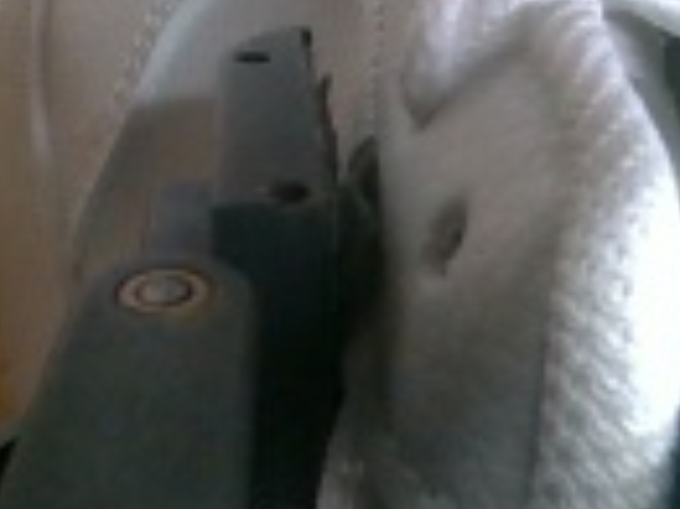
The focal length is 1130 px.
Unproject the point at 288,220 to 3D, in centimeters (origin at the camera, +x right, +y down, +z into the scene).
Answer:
(-0.4, -0.3, 8.5)

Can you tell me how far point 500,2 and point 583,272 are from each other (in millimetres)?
34

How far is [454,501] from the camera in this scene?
78 millimetres

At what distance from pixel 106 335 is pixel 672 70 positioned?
6.7cm

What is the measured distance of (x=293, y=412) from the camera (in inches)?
3.48

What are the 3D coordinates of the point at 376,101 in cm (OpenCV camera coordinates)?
(0.3, -1.4, 10.2)

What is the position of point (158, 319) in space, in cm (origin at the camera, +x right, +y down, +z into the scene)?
(-1.2, 0.4, 7.4)

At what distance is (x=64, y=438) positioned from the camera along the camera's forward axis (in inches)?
2.51

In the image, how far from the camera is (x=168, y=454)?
0.206 ft

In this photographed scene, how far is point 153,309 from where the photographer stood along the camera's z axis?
0.246 ft

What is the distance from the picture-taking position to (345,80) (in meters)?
0.113

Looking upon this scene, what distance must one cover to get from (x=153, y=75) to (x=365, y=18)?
0.036 metres

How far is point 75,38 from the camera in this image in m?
0.154

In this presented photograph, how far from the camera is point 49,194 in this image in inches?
5.98

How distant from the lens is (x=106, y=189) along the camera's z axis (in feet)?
0.463
